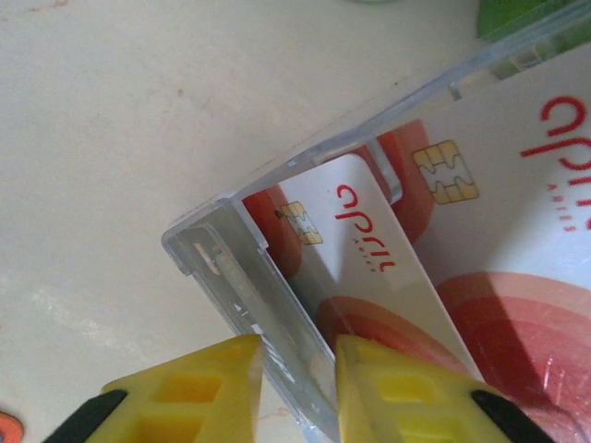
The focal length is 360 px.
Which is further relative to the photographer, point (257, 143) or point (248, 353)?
point (257, 143)

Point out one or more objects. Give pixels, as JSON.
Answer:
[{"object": "leaning card", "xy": [360, 249]}, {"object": "clear tray", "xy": [208, 245]}]

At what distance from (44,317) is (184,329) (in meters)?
0.05

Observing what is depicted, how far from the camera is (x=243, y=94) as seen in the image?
0.403 feet

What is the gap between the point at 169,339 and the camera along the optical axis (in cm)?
13.4

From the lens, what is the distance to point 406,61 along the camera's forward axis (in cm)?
12.7

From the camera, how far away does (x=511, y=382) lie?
0.239 feet

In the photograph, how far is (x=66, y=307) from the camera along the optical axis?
12.8 centimetres

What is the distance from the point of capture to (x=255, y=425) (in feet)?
0.26

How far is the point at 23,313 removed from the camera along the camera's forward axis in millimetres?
127

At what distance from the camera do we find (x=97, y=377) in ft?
0.44

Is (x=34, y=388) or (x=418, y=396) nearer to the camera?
(x=418, y=396)

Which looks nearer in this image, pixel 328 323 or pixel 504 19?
pixel 328 323

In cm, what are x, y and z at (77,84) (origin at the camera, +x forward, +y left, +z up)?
(11.6, 7.0, 4.4)

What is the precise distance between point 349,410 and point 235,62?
4.23 inches

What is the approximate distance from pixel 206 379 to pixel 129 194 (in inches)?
3.02

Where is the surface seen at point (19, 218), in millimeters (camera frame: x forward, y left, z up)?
(121, 92, 1)

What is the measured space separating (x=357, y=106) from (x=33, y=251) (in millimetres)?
123
